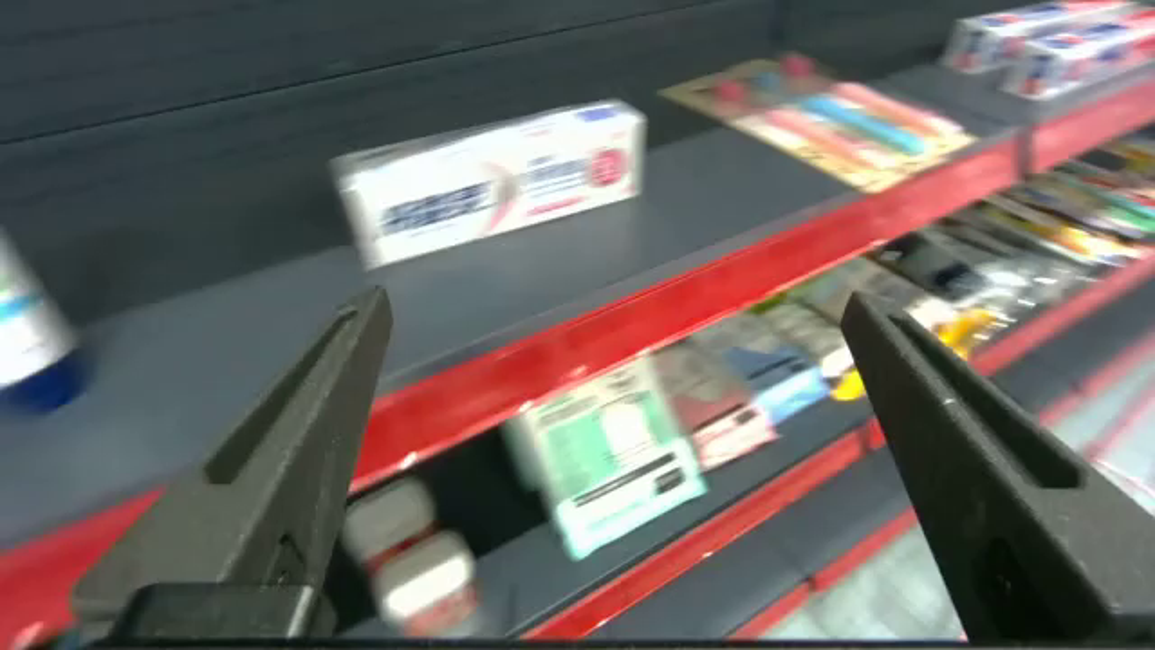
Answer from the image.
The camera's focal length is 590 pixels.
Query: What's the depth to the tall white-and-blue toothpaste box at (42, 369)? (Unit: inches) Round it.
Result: 11
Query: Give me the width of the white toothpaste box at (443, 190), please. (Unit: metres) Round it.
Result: 0.07
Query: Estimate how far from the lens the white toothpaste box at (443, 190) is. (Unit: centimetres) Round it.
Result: 37
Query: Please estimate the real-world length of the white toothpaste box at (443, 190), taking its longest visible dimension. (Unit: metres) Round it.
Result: 0.20
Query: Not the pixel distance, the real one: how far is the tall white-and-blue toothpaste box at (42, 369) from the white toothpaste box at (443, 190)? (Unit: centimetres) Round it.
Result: 22
